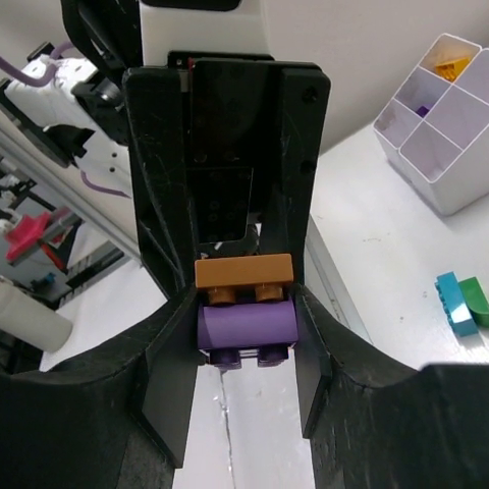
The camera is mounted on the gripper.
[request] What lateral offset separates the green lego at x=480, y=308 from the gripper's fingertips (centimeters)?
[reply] Right: 22.6 cm
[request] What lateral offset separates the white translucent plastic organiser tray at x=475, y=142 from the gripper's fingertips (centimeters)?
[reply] Right: 24.8 cm
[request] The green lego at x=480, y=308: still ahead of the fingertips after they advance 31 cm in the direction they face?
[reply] Nope
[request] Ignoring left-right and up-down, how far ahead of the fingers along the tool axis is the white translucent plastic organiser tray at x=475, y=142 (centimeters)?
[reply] Roughly 30.3 cm
